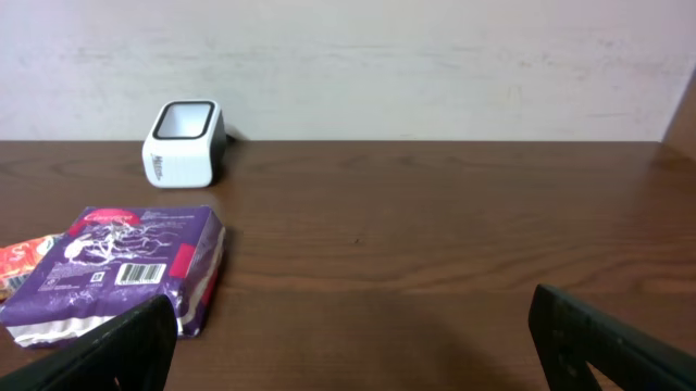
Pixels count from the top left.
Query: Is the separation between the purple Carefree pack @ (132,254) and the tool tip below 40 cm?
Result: Yes
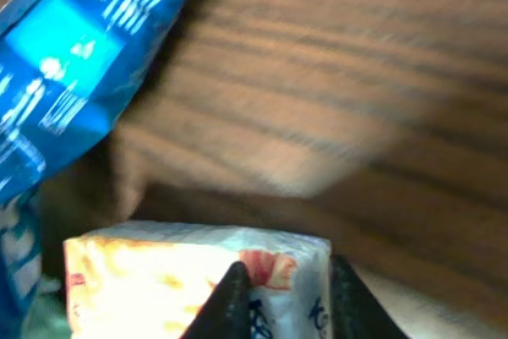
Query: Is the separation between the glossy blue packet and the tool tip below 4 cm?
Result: No
